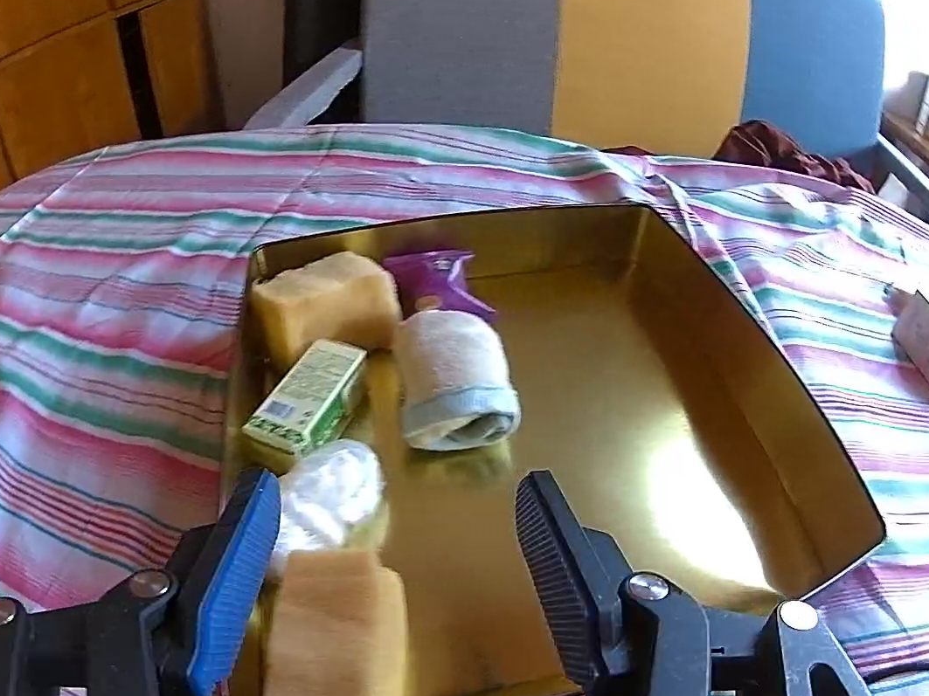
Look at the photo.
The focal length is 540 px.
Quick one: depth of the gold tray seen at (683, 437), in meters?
0.261
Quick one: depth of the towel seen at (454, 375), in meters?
0.250
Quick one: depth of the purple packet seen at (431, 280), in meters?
0.318
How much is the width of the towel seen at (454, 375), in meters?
0.052
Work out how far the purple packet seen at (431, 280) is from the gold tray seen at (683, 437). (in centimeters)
17.3
